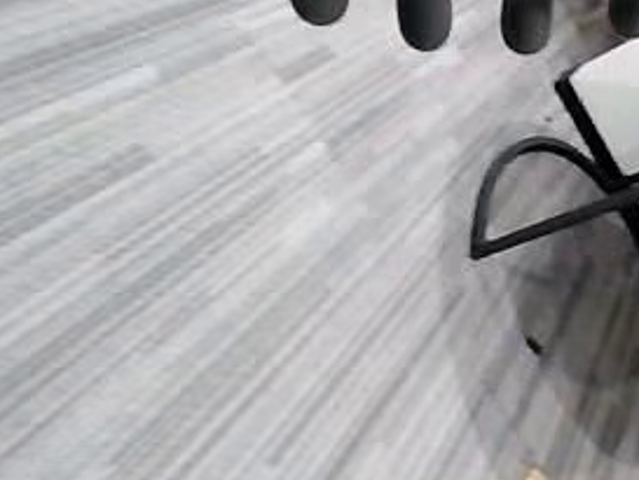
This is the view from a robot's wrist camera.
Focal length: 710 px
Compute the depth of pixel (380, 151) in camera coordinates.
That's 38.2 inches.
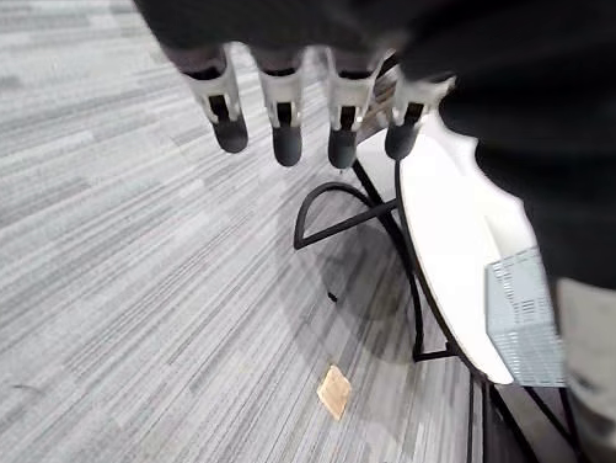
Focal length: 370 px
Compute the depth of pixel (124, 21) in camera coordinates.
That's 32.5 inches.
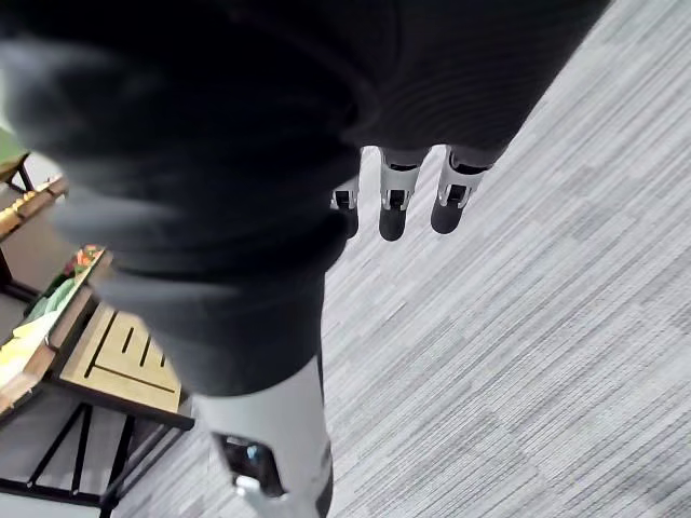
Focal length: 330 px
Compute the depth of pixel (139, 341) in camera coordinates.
That's 57.0 inches.
